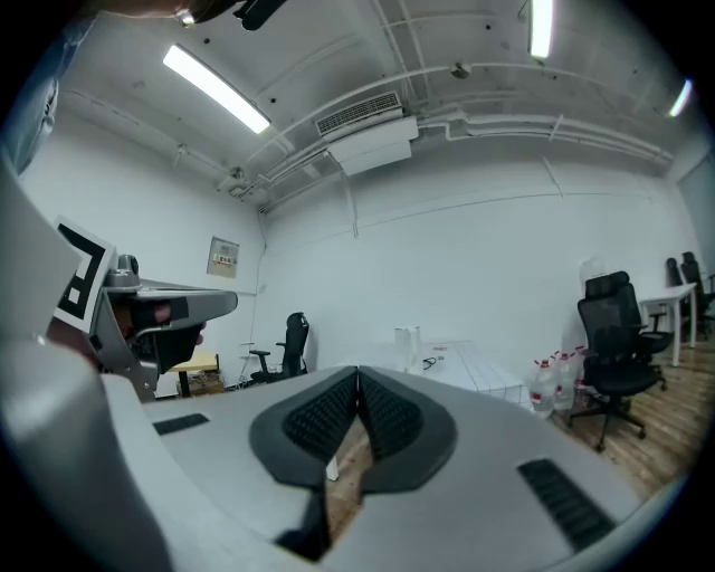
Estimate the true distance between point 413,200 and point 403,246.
55.8 cm.
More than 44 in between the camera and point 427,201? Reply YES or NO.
YES.
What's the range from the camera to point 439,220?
156.2 cm.
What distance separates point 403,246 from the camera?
168.5 cm.
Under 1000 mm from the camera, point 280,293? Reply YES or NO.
NO.
